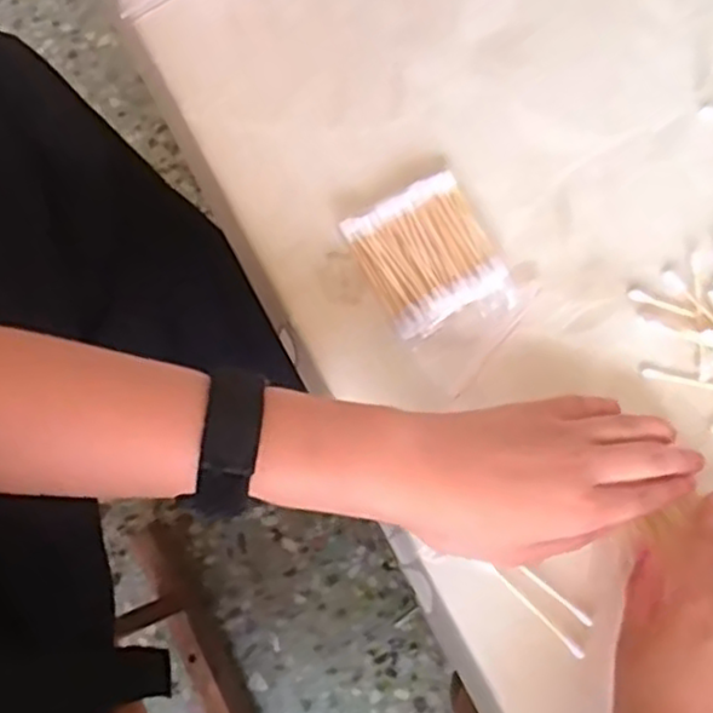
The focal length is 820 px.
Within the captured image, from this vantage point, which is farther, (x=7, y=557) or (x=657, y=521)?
(x=7, y=557)

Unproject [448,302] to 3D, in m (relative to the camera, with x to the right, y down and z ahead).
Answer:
(0.046, -0.028, 0.416)

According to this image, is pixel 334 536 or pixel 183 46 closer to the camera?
pixel 183 46

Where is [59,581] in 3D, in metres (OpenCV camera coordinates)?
(-0.172, 0.130, 0.473)

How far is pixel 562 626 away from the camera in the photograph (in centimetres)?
39.7

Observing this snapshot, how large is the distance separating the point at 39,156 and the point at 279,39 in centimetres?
16.8

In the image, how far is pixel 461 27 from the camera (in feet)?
1.559

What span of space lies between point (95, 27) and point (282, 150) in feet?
2.048

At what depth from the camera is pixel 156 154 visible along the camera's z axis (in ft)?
2.972

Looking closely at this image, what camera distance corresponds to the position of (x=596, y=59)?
0.473 metres

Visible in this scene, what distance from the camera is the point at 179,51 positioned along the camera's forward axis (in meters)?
0.469

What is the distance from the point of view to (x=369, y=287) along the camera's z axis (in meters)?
0.430

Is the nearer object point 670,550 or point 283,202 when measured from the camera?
point 670,550

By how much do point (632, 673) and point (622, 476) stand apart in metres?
0.084

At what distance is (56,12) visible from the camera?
3.140 ft

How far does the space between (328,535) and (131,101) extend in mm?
528

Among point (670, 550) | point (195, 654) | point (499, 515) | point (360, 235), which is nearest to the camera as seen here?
point (499, 515)

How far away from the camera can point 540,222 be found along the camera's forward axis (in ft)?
1.470

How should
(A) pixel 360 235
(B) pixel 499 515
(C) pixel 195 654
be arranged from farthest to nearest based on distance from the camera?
(C) pixel 195 654 → (A) pixel 360 235 → (B) pixel 499 515

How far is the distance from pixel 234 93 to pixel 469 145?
0.443ft

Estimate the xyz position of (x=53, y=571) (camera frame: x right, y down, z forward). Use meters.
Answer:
(-0.175, 0.125, 0.473)

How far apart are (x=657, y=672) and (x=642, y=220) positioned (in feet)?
0.757

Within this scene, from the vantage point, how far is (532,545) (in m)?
0.362
